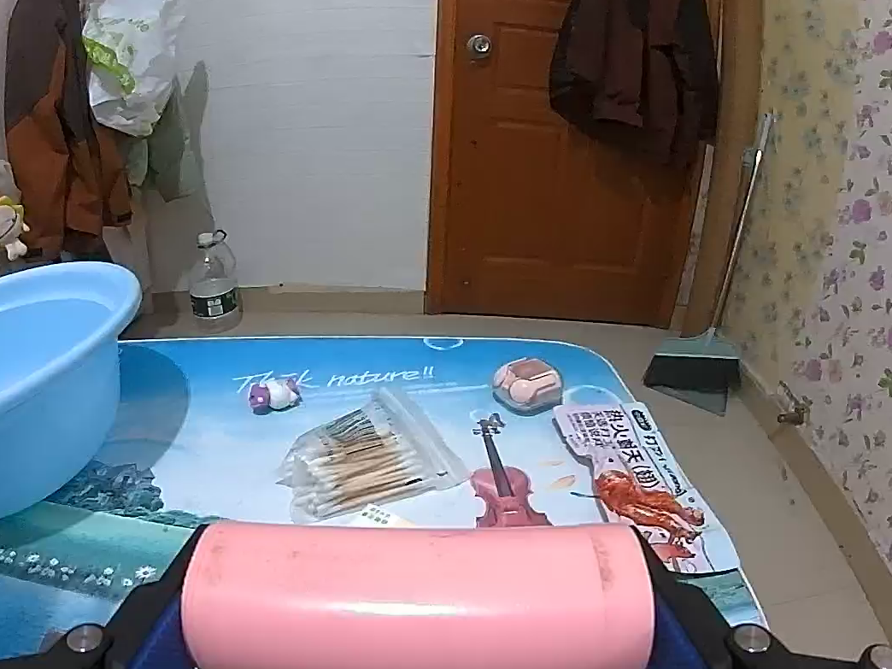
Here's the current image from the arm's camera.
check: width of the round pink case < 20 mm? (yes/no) No.
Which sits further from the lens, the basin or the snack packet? snack packet
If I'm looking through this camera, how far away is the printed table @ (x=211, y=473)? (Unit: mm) 300
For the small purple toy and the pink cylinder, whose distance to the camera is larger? small purple toy
